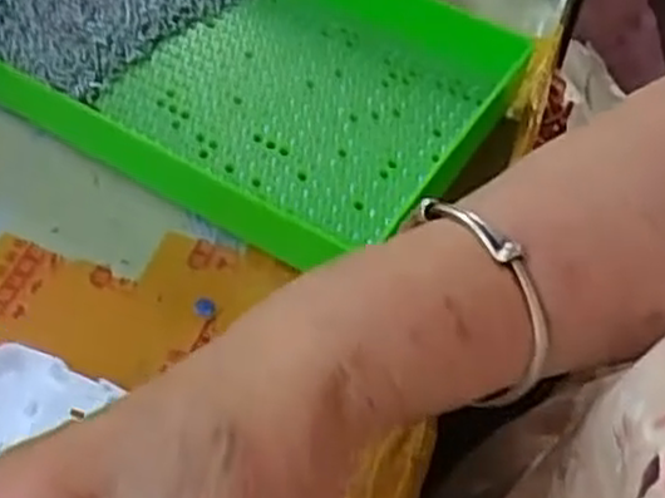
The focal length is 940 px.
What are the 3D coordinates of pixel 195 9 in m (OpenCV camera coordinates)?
(-0.067, -0.117, 0.450)

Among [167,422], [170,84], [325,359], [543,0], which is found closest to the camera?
[167,422]

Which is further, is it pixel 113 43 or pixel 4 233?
pixel 113 43

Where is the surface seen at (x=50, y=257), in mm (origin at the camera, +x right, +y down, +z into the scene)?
(-115, 4, 380)

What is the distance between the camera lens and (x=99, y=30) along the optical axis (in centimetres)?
42.7

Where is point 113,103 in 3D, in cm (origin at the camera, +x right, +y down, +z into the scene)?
(-9.8, -6.5, 41.3)

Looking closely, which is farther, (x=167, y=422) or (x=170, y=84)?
(x=170, y=84)

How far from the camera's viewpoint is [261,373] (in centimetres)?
22.9

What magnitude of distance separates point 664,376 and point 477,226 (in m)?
0.072

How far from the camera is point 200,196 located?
376 millimetres

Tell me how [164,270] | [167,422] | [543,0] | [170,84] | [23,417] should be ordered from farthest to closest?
[543,0], [170,84], [164,270], [23,417], [167,422]

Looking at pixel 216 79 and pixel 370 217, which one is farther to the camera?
pixel 216 79

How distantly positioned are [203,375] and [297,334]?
0.091 ft

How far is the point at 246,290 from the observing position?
0.374 meters

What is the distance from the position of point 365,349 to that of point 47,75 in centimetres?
23.7

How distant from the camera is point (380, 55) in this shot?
44.8 centimetres

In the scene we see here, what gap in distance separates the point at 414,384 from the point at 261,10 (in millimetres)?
266

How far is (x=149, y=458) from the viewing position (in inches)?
8.13

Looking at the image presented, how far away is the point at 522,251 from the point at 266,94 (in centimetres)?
18.5

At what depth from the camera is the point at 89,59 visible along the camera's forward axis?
0.420 m

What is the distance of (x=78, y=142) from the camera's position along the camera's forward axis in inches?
15.77

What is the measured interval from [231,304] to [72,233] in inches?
3.00

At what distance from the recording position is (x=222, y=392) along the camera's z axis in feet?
0.729
